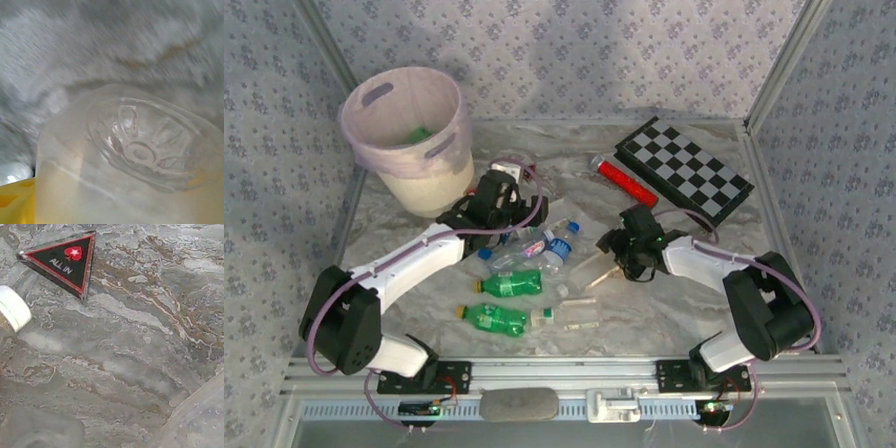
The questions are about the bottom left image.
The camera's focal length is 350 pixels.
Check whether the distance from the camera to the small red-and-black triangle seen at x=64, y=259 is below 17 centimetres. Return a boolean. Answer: False
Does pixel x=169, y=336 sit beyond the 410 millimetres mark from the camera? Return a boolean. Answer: False
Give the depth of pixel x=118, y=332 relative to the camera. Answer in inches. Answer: About 11.1 inches.
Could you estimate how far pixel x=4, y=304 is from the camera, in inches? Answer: Roughly 9.4 inches from the viewpoint.
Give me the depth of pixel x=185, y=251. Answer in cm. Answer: Depth: 32.4 centimetres.
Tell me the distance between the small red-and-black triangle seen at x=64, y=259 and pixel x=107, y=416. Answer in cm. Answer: Roughly 13.5 centimetres in a straight line.
